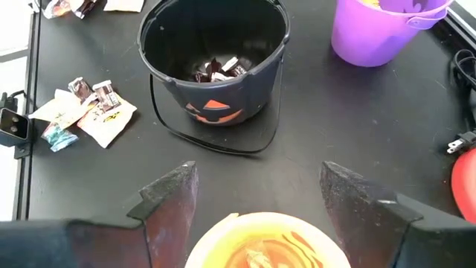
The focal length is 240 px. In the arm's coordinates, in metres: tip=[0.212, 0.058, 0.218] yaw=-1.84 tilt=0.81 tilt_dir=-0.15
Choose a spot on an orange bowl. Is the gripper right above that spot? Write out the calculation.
Orange bowl: pixel (259, 242)
Where the gripper would land: (265, 208)
Gap right in the image ≈ -0.010 m
Gap up in the image ≈ -0.025 m
Image right, in the arm's axes = (cos(yaw), sin(yaw)) = (cos(-1.84), sin(-1.84)) = (-0.266, -0.964)
Image up, in the arm's axes = (-sin(yaw), cos(yaw)) = (0.964, -0.266)
Move = gap right × image right + gap up × image up = -0.010 × (-0.266, -0.964) + (-0.025) × (0.964, -0.266) = (-0.021, 0.016) m
Goal = tip + move = (0.212, 0.058) + (-0.021, 0.016) = (0.191, 0.074) m
Length of the move = √((-0.021)² + 0.016²) = 0.026 m
Lined up (within 0.02 m)? 0.026 ≥ 0.02, so no
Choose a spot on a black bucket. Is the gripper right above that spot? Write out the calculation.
Black bucket: pixel (214, 60)
Where the gripper would land: (265, 208)
Gap right in the image ≈ -0.074 m
Gap up in the image ≈ 0.249 m
Image right, in the arm's axes = (cos(yaw), sin(yaw)) = (cos(-1.84), sin(-1.84)) = (-0.266, -0.964)
Image up, in the arm's axes = (-sin(yaw), cos(yaw)) = (0.964, -0.266)
Move = gap right × image right + gap up × image up = -0.074 × (-0.266, -0.964) + 0.249 × (0.964, -0.266) = (0.260, 0.005) m
Goal = tip + move = (0.212, 0.058) + (0.260, 0.005) = (0.472, 0.063) m
Length of the move = √(0.260² + 0.005²) = 0.260 m
Lined up (within 0.02 m)? 0.260 ≥ 0.02, so no
